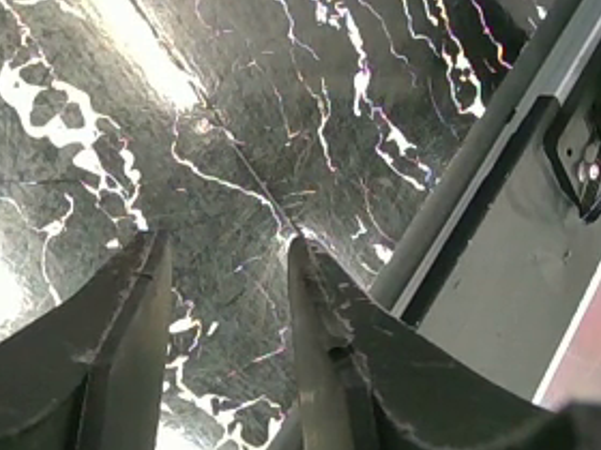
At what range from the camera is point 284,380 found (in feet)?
1.257

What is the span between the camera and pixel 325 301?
112 millimetres

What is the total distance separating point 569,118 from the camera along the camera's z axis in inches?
20.07

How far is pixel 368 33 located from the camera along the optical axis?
0.396 meters

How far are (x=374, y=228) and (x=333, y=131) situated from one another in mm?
56

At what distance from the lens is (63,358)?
88 mm

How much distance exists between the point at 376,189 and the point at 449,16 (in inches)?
4.11

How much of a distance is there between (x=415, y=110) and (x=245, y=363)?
156 millimetres

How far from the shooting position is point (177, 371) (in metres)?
0.339

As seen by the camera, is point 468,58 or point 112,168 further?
point 468,58

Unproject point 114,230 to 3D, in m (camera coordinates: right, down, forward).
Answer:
(-0.070, 0.002, 0.311)

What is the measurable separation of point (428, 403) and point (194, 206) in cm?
26.3

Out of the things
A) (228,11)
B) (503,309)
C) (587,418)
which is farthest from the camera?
(503,309)

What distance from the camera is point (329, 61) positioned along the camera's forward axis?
38.0 centimetres

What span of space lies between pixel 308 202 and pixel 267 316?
5.4 centimetres

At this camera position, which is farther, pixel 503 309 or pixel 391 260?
pixel 503 309

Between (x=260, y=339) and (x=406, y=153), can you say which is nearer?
(x=260, y=339)

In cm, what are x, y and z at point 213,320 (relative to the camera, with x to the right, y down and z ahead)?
(-3.6, 3.9, 35.0)

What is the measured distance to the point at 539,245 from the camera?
0.514 metres

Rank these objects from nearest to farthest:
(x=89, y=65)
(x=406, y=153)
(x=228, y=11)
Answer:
(x=89, y=65), (x=228, y=11), (x=406, y=153)

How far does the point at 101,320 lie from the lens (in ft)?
0.328

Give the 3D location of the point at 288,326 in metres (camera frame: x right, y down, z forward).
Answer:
(-0.006, 0.045, 0.380)

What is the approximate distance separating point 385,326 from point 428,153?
1.124 feet
